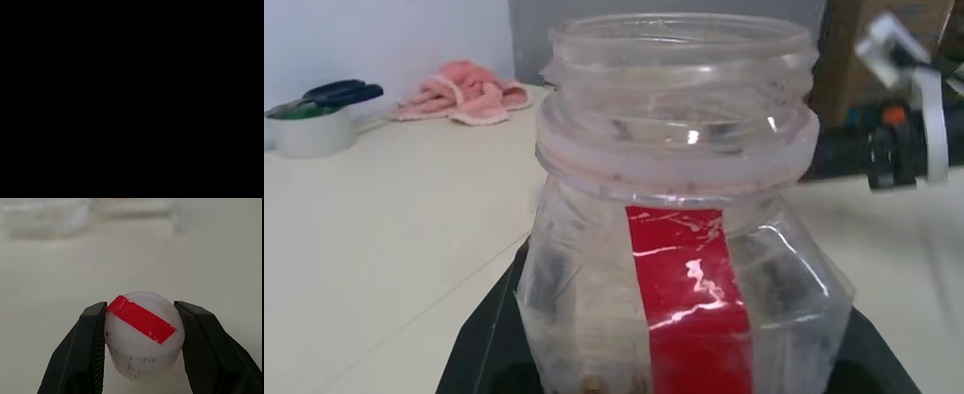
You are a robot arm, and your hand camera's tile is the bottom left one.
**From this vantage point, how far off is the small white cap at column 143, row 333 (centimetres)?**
~7.6 cm

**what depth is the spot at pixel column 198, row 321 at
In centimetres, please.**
~7.7 cm

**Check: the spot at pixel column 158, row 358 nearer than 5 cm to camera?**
No

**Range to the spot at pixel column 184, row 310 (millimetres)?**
~88 mm

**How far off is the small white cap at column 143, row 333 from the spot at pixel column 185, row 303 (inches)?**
~1.1 in

